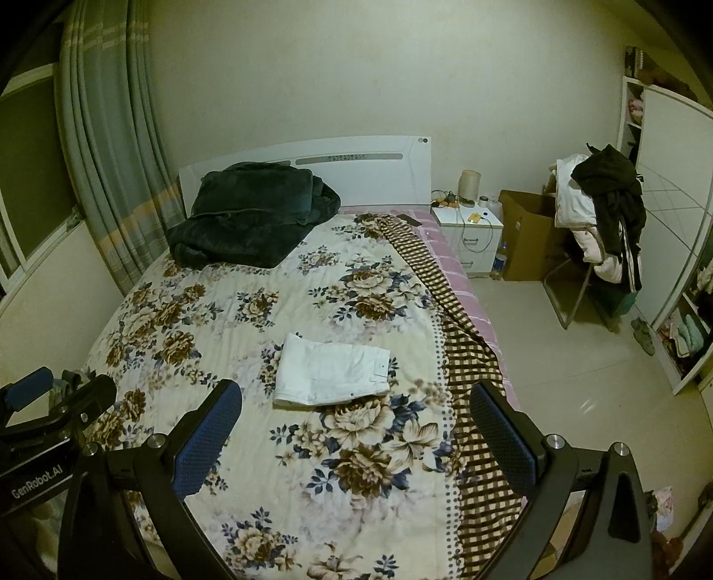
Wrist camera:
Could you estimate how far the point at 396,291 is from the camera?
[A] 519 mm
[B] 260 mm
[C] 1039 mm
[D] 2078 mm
C
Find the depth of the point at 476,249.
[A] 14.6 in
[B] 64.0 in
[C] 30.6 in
B
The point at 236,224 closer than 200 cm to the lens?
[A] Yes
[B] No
A
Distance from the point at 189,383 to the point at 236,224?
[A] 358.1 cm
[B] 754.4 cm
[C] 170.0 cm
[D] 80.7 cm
D
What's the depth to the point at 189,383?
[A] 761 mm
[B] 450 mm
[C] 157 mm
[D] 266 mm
A
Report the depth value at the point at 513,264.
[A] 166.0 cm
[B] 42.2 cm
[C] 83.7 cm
A
